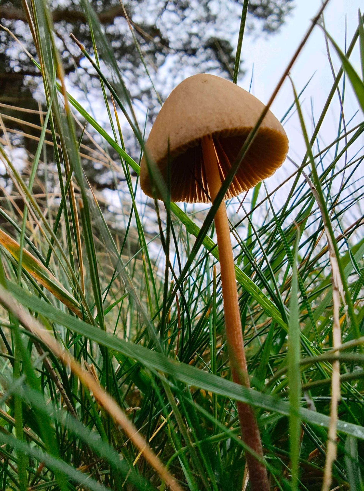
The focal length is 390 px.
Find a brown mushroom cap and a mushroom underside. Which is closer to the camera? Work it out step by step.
Brown mushroom cap: pixel (225, 130), depth ≈ 6.4 cm
Mushroom underside: pixel (227, 155), depth ≈ 9.4 cm
Comparison: 6.4 < 9.4
Closer to the camera: brown mushroom cap
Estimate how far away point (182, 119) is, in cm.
5.8
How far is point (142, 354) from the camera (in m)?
0.05
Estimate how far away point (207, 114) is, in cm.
5.8
